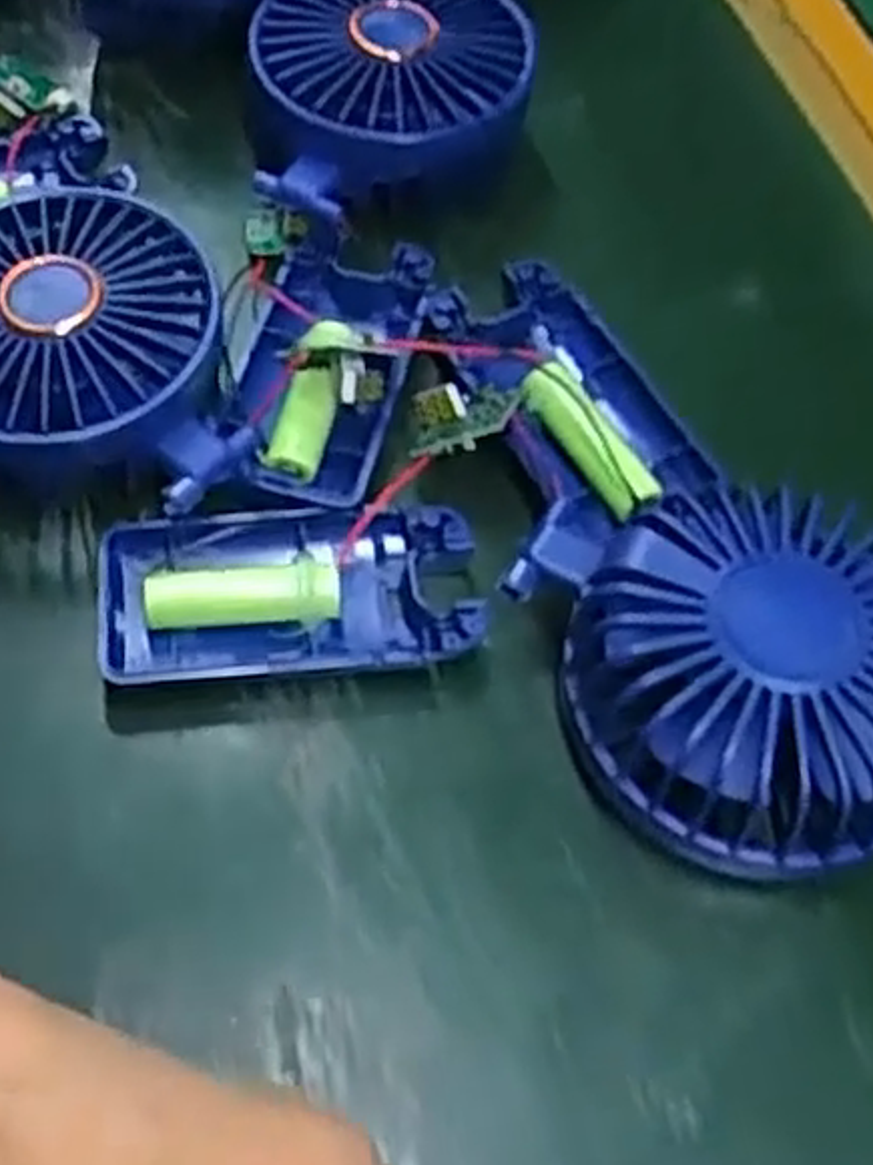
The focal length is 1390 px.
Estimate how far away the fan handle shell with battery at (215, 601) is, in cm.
34.9
